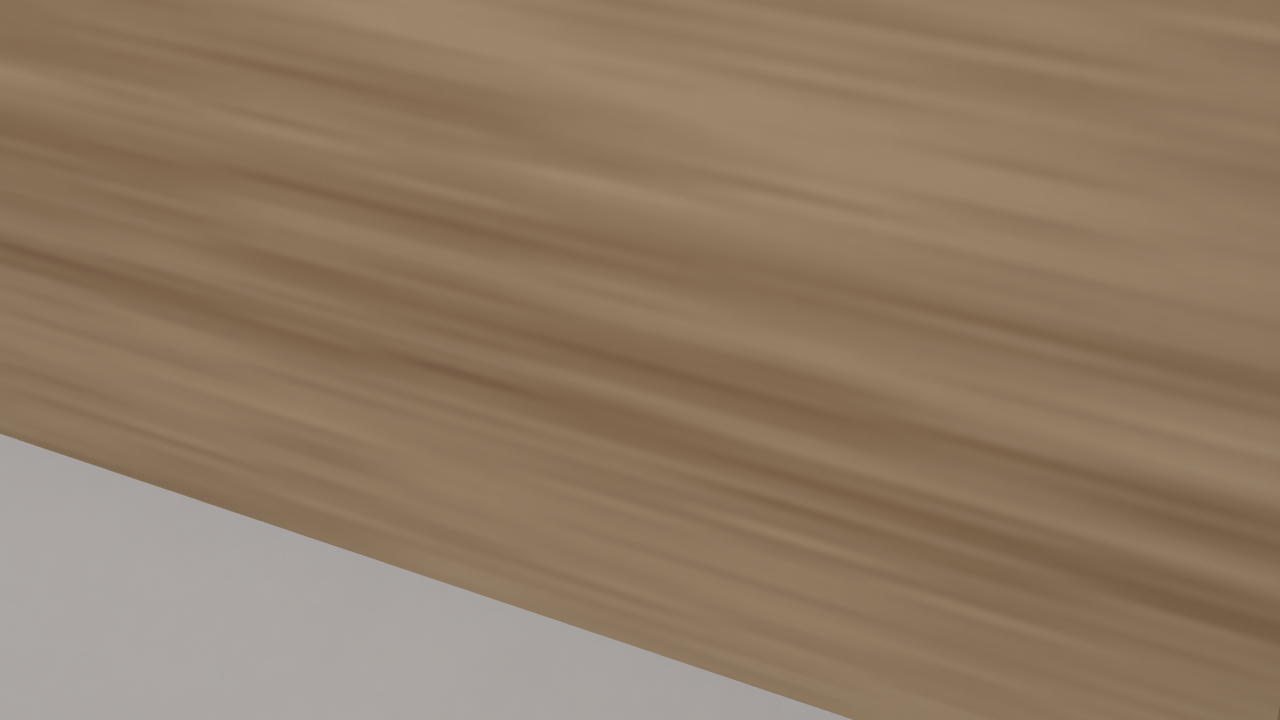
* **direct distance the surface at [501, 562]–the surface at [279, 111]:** 4 inches
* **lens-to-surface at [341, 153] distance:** 13 inches
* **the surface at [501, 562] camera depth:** 14 inches
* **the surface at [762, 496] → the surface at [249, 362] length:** 4 inches
